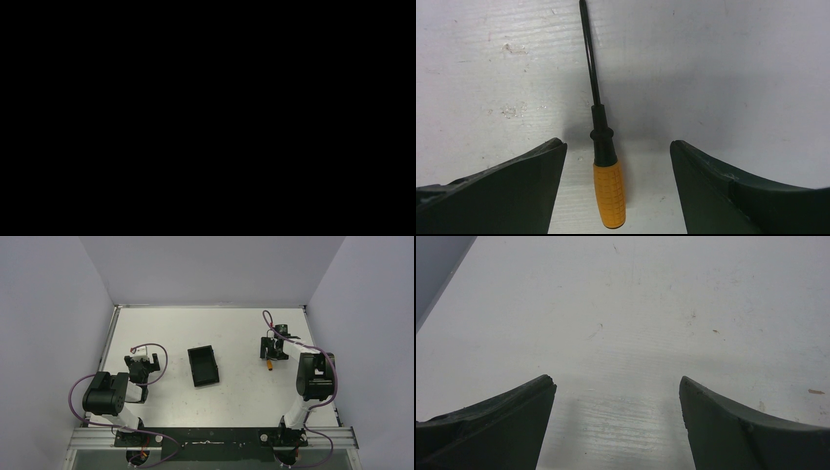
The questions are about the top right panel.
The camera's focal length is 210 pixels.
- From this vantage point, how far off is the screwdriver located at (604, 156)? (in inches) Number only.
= 5.8
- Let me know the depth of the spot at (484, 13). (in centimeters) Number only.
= 12.4
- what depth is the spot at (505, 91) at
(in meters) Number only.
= 0.142
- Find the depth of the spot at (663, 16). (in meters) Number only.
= 0.125
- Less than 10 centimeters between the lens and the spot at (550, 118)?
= Nope
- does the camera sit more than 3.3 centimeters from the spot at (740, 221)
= Yep
